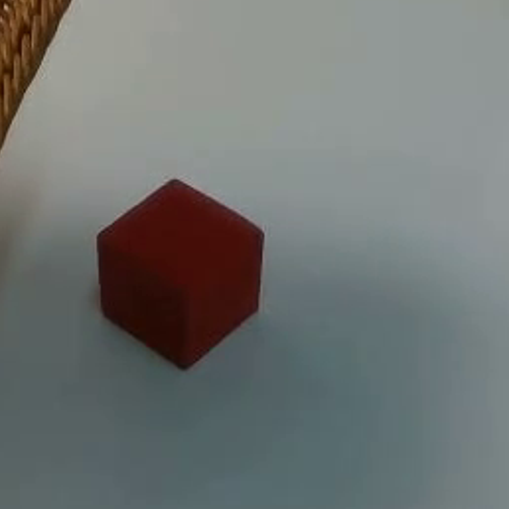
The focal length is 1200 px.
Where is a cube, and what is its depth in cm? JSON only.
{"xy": [178, 269], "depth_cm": 47.9}
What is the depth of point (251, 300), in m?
0.518
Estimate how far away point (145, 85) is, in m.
0.645
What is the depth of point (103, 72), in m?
0.654
